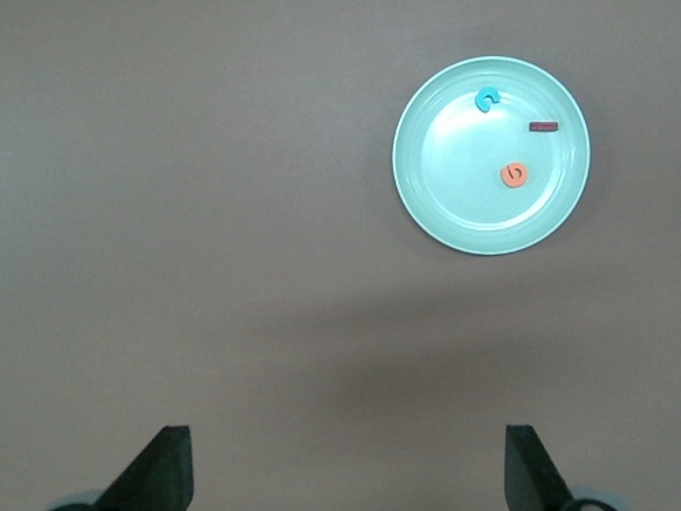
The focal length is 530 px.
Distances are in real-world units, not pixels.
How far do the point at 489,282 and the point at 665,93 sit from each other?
26.5cm

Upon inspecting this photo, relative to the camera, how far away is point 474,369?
0.577 meters

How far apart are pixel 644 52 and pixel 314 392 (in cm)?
50.3

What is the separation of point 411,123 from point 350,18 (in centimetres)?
12.8

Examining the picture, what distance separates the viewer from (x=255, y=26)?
0.554m

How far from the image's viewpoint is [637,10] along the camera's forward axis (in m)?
0.501

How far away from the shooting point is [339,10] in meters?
0.540

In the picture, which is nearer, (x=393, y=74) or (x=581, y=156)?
(x=581, y=156)

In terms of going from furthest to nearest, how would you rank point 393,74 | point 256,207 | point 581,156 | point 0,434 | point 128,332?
point 0,434, point 128,332, point 256,207, point 393,74, point 581,156

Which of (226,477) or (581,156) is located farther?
(226,477)

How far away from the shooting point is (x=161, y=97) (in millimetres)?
579

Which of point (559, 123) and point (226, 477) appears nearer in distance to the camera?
point (559, 123)

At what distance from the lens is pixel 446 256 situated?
22.17 inches

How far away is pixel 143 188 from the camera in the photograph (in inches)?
23.47

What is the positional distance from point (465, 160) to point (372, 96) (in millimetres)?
118

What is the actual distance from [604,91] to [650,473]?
421mm

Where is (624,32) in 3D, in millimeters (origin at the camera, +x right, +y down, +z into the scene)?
(287, -227, 506)

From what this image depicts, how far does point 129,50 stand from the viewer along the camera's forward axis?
0.576 m

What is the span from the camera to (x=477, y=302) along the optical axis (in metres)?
0.566

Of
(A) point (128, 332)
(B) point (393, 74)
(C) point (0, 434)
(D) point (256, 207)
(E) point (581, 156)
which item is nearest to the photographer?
(E) point (581, 156)

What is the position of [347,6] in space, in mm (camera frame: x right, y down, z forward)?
(7, -258, 539)

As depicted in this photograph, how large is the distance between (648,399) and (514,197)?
26.8 centimetres

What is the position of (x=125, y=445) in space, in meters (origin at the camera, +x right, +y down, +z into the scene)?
(-0.249, 0.221, 0.645)
